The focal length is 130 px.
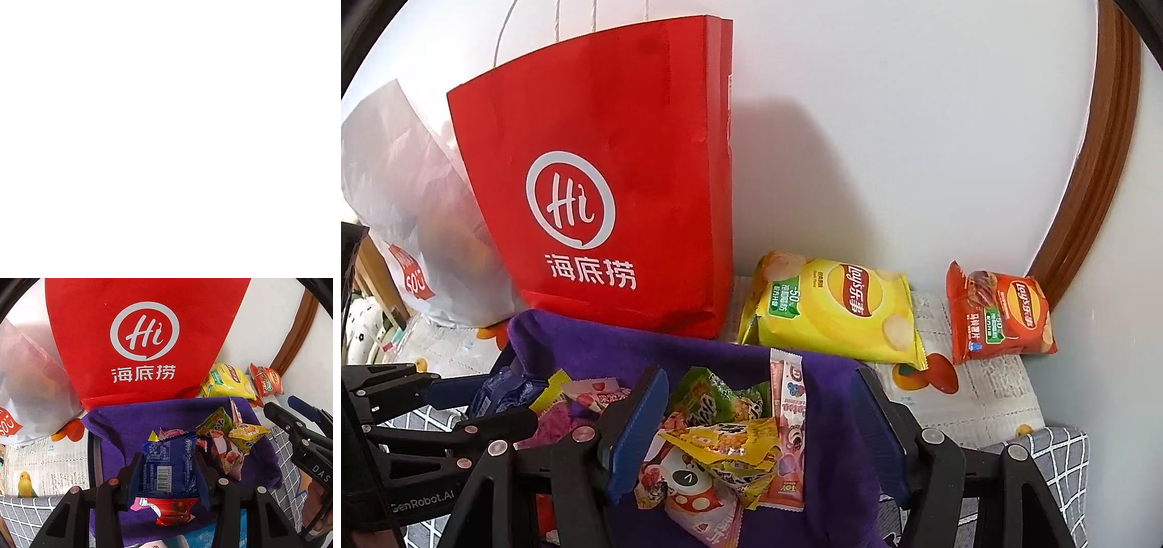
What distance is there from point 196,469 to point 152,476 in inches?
1.40

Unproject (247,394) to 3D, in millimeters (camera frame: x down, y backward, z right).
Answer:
(-52, -310, 215)

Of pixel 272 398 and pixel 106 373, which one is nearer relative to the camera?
pixel 106 373

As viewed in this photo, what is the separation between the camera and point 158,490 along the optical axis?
0.305 feet

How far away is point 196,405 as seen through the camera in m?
0.250

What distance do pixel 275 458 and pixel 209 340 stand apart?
0.251 metres

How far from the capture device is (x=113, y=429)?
0.217 m

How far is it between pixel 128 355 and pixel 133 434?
0.129m

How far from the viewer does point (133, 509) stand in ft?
0.411

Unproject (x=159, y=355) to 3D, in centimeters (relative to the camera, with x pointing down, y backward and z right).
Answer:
(-7.9, -17.0, -0.9)

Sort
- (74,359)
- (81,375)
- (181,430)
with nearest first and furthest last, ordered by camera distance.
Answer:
(74,359) < (81,375) < (181,430)

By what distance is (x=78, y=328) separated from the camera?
0.337ft

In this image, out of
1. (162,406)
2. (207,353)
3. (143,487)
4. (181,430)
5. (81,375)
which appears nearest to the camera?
(143,487)

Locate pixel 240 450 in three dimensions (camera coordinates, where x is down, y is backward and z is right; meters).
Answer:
(0.053, -0.170, 0.109)

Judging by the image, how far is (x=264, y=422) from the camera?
29.4 cm

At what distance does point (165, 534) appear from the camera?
115 mm

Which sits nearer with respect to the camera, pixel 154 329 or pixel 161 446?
pixel 161 446

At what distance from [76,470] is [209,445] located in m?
0.226

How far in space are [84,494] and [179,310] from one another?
191 millimetres

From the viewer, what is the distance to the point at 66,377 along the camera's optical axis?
0.605ft

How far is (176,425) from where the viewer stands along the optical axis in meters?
0.244

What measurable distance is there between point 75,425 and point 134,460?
0.196m
